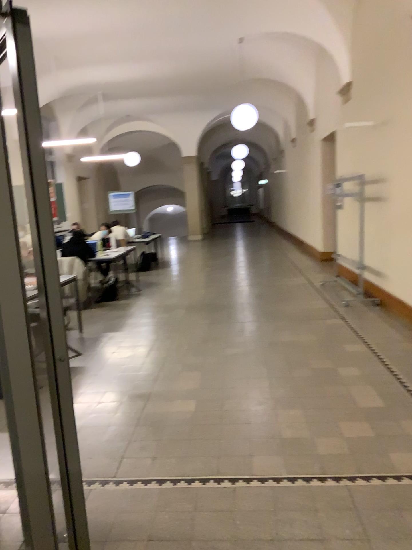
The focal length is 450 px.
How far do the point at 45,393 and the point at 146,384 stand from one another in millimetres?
2675

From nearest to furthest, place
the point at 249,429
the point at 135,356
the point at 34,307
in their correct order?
the point at 34,307, the point at 249,429, the point at 135,356

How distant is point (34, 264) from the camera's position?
130cm

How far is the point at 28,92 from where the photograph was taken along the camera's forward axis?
1367 mm

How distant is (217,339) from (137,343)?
0.87m

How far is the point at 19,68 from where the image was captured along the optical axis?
1350 millimetres

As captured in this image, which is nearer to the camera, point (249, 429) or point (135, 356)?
point (249, 429)

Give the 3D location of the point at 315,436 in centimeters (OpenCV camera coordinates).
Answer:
(71, 108, 294)

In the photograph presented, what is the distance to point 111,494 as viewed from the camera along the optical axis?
8.04 feet

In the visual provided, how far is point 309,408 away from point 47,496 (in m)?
2.36

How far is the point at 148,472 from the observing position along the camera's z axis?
262 cm

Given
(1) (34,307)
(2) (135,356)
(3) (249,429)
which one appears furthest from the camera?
(2) (135,356)

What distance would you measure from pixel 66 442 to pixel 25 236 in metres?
0.69

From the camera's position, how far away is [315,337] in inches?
191

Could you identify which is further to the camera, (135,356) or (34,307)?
(135,356)

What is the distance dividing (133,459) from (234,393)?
112 centimetres

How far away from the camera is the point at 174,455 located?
2.79 meters

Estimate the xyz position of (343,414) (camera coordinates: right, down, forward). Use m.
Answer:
(0.97, 1.03, 3.20)

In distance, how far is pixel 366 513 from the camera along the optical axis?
2191 mm

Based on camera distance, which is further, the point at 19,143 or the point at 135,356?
the point at 135,356

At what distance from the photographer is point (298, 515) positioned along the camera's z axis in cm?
221

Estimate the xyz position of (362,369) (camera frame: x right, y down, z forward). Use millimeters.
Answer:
(1375, 877, 3969)

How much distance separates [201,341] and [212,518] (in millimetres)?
2721
